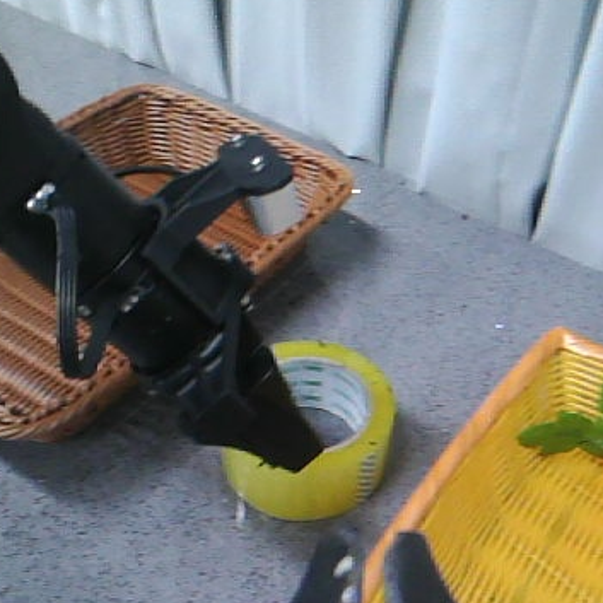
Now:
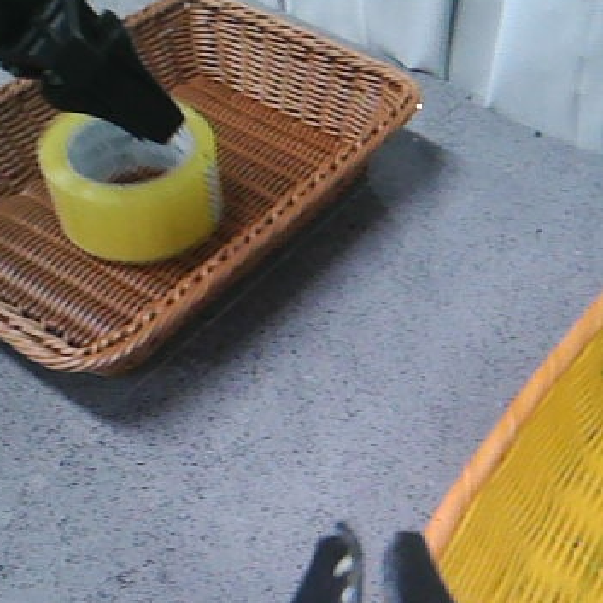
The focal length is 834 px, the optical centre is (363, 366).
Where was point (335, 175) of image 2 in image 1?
[273, 254]
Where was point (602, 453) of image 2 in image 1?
[518, 513]
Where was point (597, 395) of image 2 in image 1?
[512, 459]
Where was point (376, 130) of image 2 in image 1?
[312, 214]
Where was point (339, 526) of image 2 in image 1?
[272, 588]
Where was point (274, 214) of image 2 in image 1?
hidden
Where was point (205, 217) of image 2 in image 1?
hidden
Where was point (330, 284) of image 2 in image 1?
hidden
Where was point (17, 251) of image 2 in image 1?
out of view
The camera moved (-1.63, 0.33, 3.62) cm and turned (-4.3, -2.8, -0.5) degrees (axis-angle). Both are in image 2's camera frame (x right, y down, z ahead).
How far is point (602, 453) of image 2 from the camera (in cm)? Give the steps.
Match in image 1: (518, 513)
Lens distortion: small
With the camera's turn undone = (518, 513) rotated by (4.3, 2.8, 0.5) degrees = (558, 452)
Shift in x = 558 − 602 = -44 px
Pixels from centre = 558 − 363 = 195 px
Depth = (focal length × move right − pixels from centre × move ahead) ÷ shift = (834 × (-1.63) − 195 × 3.62) ÷ (-44) = (-1359.42 − 705.9) ÷ (-44) = -2065.32 ÷ (-44) = 46.9 cm
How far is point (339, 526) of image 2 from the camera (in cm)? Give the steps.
Match in image 1: (272, 588)
Lens distortion: small
With the camera's turn undone = (272, 588) rotated by (4.3, 2.8, 0.5) degrees = (313, 521)
Shift in x = 313 − 339 = -26 px
Pixels from centre = 313 − 363 = -50 px
Depth = (focal length × move right − pixels from centre × move ahead) ÷ shift = (834 × (-1.63) − (-50) × 3.62) ÷ (-26) = (-1359.42 − (-181)) ÷ (-26) = -1178.42 ÷ (-26) = 45.3 cm
